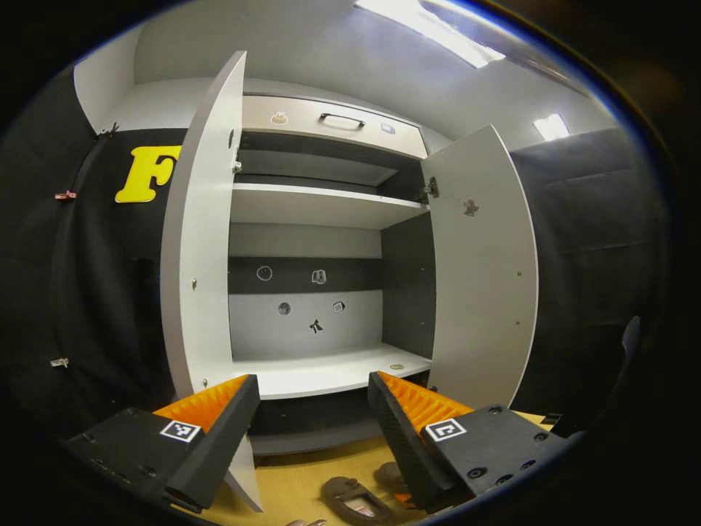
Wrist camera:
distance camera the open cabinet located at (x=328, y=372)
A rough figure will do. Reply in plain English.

Depth: 489 millimeters.

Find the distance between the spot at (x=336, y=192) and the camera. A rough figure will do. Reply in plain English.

Around 470 millimeters.

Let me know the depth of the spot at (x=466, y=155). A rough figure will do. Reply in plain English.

The depth is 418 millimeters.

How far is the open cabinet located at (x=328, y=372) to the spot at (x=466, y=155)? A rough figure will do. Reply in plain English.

Just about 638 millimeters.

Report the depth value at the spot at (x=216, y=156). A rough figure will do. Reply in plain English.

Roughly 200 millimeters from the viewpoint.

